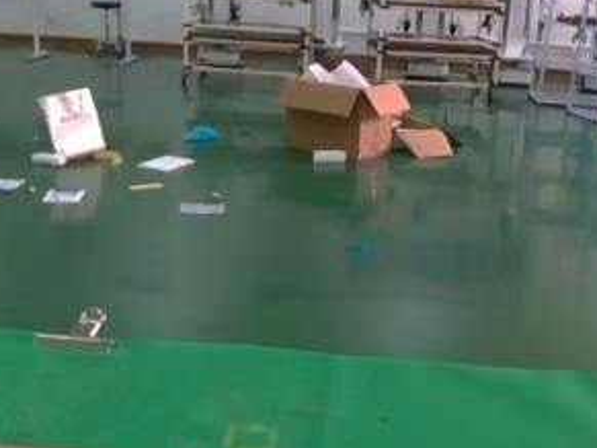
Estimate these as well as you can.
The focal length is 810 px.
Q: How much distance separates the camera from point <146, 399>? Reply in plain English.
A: Roughly 0.69 m from the viewpoint.
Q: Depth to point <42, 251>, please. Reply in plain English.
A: The depth is 3.12 m.
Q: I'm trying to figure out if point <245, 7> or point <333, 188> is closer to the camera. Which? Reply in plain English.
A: point <333, 188>
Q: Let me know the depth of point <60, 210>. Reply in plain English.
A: It's roughly 3.59 m from the lens.
